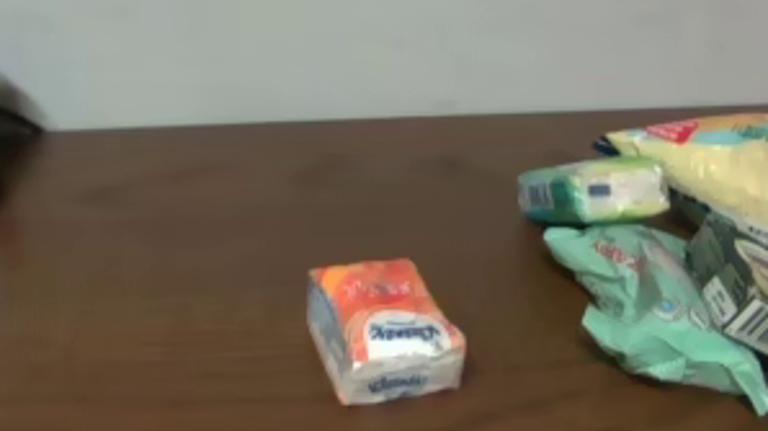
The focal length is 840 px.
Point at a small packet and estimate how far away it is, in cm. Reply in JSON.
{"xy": [390, 341], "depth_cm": 35.2}
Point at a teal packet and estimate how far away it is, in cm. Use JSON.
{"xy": [648, 323], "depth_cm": 36.5}
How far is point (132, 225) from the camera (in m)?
0.50
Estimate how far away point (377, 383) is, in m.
0.35
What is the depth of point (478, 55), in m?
0.60
